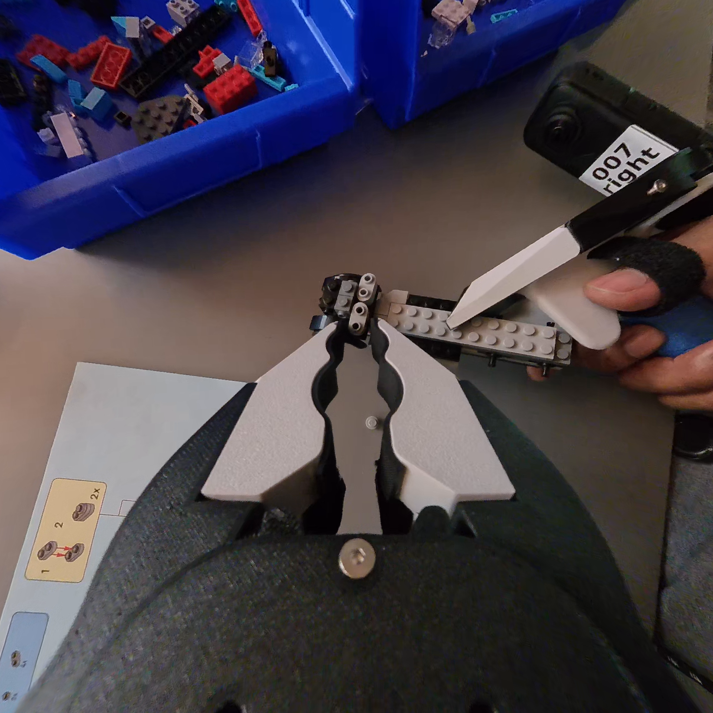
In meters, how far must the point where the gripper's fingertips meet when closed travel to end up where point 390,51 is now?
0.166

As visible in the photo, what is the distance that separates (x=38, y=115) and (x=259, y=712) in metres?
0.323

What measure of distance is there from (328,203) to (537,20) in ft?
0.564

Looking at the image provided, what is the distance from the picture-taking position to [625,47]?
0.879 feet

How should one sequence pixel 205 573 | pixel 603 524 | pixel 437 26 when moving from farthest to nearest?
pixel 437 26 → pixel 603 524 → pixel 205 573

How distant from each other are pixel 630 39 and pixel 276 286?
390 mm

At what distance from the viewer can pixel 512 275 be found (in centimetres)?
13.7

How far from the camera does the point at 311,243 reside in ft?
0.681

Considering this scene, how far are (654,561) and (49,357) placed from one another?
399 millimetres

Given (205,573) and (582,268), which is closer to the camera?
(205,573)

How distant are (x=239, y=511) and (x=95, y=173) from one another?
18.1cm

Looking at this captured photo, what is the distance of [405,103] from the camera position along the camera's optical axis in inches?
7.48

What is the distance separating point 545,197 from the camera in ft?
0.765

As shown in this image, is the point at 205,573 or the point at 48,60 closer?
the point at 205,573

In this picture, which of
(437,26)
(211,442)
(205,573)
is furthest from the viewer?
(437,26)

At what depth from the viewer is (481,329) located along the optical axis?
0.484 feet

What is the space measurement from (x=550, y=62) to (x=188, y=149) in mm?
309

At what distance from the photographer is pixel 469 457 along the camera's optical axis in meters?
0.072

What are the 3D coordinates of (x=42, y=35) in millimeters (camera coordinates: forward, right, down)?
(208, -218, -223)

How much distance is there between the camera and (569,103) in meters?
0.176

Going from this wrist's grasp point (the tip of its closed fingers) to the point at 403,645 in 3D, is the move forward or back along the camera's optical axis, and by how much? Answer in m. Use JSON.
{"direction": "back", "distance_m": 0.111}

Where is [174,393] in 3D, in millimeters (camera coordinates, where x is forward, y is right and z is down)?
(181, -110, 22)

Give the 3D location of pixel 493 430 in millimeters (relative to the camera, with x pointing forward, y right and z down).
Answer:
(79, 36, 19)

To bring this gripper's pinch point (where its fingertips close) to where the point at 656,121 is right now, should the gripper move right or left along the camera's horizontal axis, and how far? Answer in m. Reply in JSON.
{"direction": "right", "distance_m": 0.166}

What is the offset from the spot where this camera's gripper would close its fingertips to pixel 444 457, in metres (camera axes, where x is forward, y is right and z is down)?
(-0.081, 0.021, 0.040)

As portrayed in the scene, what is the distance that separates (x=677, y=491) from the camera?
0.665 ft

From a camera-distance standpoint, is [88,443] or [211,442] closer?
[211,442]
